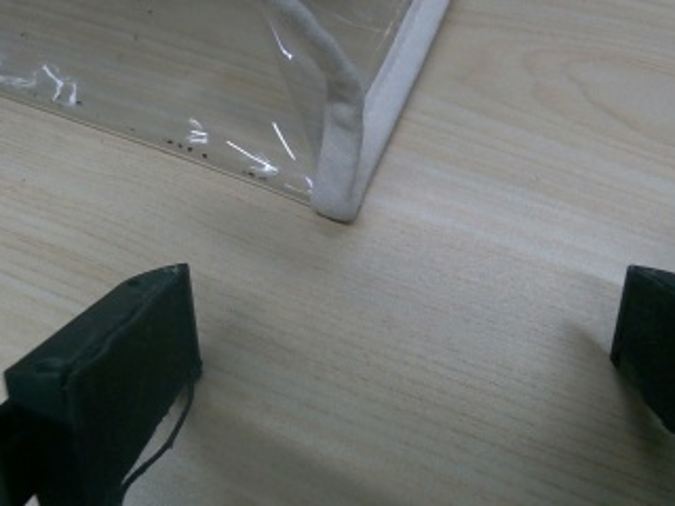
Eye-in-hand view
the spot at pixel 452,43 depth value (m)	0.14
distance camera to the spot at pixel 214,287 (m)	0.11
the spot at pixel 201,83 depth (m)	0.14
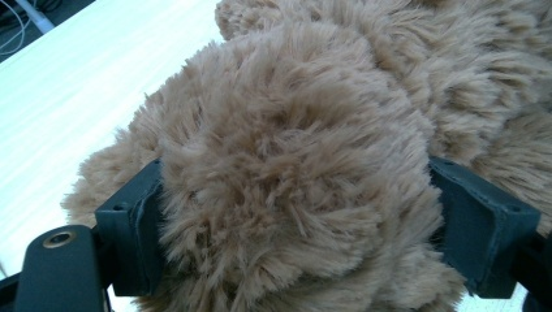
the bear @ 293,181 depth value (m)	0.06
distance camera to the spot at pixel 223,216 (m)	0.06
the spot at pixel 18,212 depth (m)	0.20
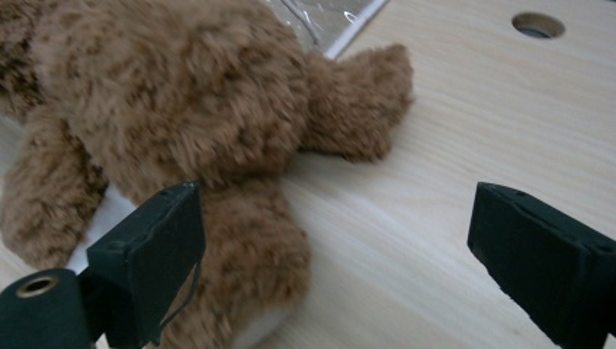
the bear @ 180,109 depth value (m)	0.16
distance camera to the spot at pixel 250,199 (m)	0.16
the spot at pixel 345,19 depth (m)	0.34
